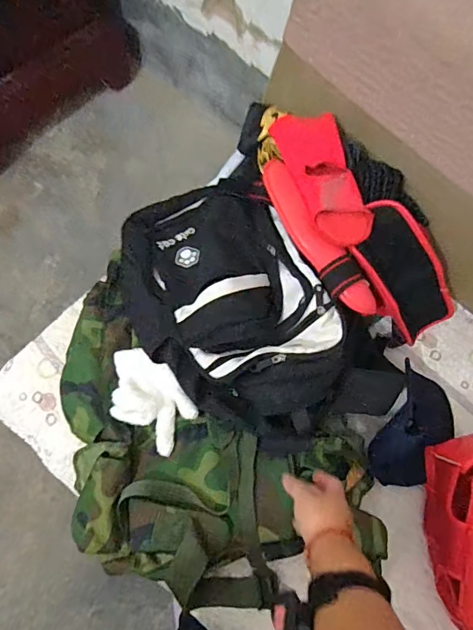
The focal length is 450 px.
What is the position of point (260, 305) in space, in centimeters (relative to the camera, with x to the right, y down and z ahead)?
(3.9, -1.5, 74.0)

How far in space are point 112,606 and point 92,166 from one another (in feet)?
4.234

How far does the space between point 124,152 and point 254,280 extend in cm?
101.4

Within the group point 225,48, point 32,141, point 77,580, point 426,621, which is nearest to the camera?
point 426,621

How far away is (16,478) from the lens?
1180 millimetres

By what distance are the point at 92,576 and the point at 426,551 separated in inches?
31.61

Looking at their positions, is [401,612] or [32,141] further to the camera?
[32,141]

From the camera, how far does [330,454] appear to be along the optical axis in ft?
2.674

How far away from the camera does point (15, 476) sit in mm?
1180

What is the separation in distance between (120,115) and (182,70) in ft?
0.842

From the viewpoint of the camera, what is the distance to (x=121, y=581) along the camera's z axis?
113.6 centimetres

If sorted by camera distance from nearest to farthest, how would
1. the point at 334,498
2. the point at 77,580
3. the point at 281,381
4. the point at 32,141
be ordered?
the point at 334,498 < the point at 281,381 < the point at 77,580 < the point at 32,141

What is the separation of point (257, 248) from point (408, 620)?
2.275 ft

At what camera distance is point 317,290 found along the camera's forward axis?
73.8 centimetres

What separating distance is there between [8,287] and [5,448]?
1.567 feet

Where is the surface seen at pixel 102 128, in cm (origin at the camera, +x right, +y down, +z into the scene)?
(-45.5, -63.3, 154.6)

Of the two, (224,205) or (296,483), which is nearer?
(296,483)

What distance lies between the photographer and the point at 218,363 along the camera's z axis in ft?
2.335

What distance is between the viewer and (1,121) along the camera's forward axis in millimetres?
1395

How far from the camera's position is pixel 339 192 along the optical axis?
772 millimetres

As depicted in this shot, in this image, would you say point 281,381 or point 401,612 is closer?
point 281,381

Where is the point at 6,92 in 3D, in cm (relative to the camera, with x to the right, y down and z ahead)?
(-69.2, -67.2, 137.0)

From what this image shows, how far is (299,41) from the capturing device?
840mm
